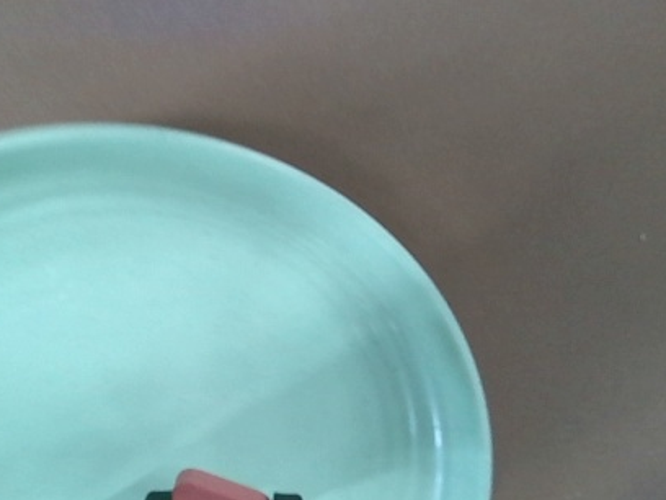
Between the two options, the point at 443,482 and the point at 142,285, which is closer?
the point at 142,285

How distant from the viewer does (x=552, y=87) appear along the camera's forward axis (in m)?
0.187

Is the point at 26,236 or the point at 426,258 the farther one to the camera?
the point at 426,258

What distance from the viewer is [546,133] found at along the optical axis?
0.188 metres

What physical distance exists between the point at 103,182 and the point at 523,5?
0.395 ft

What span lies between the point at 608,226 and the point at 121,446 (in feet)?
0.512

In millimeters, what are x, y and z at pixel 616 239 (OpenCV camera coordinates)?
(85, -3, 201)

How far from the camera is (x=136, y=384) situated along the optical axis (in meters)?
0.163

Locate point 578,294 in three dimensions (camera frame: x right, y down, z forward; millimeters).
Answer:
(75, 14, 200)

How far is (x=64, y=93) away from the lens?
152 millimetres

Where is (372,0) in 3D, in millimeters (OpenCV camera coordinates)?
(10, -64, 169)

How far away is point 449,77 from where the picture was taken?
7.02 inches

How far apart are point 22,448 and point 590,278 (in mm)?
172

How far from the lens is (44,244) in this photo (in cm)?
14.9

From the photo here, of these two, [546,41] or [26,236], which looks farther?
[546,41]

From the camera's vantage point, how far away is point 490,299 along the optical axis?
0.193 m

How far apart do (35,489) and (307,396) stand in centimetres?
7.9

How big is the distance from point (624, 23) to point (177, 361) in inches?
6.11

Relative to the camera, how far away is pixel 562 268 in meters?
0.197

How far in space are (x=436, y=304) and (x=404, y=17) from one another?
75mm

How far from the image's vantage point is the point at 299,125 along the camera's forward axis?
0.555 feet
